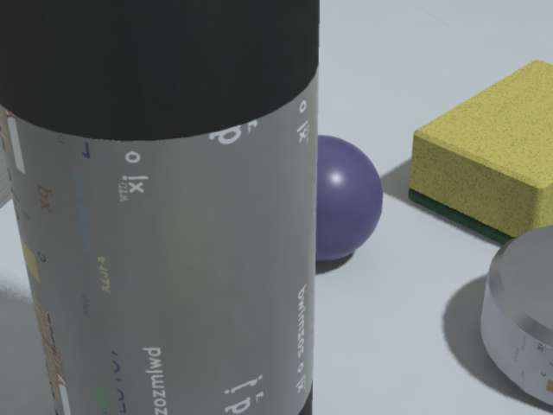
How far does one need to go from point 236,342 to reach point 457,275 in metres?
0.187

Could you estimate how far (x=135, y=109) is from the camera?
21.3cm

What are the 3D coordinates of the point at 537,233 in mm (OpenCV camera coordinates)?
(108, 11, 390)

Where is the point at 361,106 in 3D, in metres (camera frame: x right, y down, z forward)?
(0.050, -0.059, 0.555)

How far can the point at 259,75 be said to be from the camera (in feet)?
0.723

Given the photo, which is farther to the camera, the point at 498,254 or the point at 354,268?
the point at 354,268

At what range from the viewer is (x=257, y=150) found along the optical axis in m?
0.231

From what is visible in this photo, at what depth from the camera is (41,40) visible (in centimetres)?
20.8

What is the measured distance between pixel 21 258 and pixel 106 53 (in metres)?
0.252

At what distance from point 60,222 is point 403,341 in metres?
0.191

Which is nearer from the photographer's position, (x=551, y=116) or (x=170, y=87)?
(x=170, y=87)

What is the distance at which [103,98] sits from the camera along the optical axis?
0.697ft

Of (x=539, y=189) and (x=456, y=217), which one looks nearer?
(x=539, y=189)

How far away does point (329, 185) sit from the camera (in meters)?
0.397

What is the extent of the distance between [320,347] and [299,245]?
131mm

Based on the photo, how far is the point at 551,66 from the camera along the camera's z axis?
0.507 m

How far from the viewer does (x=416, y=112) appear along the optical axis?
548mm

